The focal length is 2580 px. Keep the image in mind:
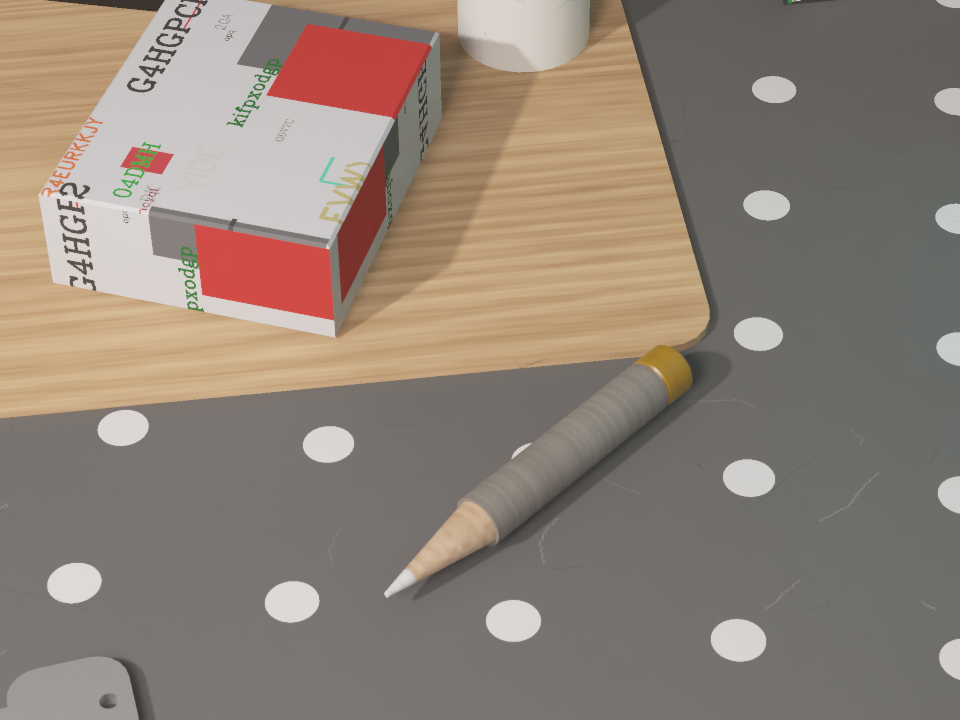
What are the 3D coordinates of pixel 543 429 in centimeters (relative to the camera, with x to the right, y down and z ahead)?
(1.4, 1.6, 58.1)

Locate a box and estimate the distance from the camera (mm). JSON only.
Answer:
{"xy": [245, 162], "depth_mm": 602}

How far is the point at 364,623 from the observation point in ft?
1.771

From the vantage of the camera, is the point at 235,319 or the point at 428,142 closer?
the point at 235,319

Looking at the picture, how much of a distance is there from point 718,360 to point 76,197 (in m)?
0.153

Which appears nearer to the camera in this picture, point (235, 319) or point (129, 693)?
point (129, 693)

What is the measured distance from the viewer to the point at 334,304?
0.593 m

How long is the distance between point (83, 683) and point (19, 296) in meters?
0.122

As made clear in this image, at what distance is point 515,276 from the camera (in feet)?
2.018

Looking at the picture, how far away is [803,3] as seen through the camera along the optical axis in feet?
2.290

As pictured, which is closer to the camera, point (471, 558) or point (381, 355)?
point (471, 558)

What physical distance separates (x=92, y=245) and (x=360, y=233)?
0.062 metres

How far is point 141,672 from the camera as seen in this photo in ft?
1.741

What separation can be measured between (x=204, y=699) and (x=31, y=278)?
137mm

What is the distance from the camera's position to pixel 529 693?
0.526 m

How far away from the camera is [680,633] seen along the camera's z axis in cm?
53.7

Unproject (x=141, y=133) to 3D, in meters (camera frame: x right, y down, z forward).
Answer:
(-0.080, -0.054, 0.610)

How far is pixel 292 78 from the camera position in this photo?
2.051ft
